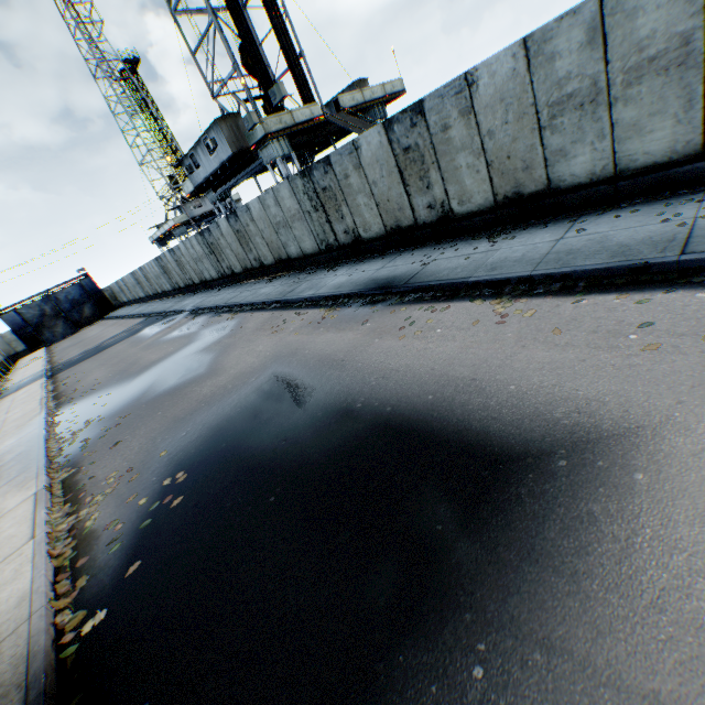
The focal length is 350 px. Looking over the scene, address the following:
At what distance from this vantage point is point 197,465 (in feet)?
18.0

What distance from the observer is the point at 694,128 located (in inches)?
231

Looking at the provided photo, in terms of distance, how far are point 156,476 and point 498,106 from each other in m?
9.73

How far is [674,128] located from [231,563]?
9303mm

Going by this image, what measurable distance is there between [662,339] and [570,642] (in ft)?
10.7

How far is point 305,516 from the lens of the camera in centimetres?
373

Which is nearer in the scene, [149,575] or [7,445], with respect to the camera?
[149,575]

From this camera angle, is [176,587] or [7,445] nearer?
[176,587]

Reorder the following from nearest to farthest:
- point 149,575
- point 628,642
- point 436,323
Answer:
point 628,642 < point 149,575 < point 436,323

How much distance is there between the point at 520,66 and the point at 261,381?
8.05m

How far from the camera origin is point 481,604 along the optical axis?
2414 mm

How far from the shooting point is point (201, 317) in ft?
56.2

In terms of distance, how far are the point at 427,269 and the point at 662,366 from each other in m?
5.58

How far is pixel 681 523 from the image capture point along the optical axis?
2344mm

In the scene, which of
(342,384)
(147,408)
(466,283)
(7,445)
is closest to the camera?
(342,384)

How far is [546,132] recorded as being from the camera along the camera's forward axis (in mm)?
7188

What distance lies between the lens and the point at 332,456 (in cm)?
437

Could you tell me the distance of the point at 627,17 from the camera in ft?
18.5

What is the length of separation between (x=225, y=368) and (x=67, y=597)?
5.47 metres

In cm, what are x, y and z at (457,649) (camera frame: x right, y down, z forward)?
(67, 190, 226)

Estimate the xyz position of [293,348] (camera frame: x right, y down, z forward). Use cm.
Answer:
(-137, -9, 820)

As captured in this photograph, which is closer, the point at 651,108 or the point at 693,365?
the point at 693,365

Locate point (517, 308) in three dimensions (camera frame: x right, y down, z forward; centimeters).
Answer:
(261, -69, 559)
